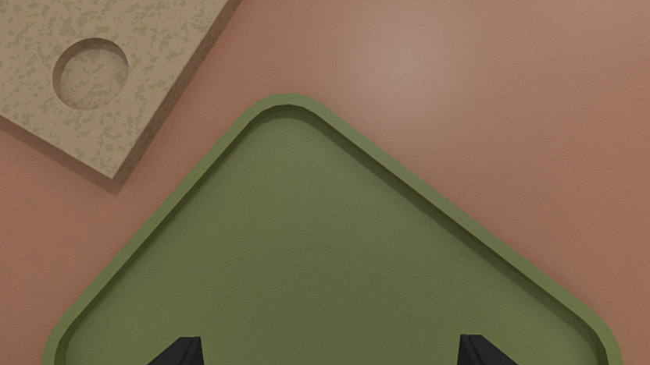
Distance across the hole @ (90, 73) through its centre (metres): 0.040
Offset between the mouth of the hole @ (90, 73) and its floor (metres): 0.006
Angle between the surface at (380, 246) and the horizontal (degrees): 0
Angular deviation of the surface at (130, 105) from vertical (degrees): 90
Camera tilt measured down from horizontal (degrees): 78
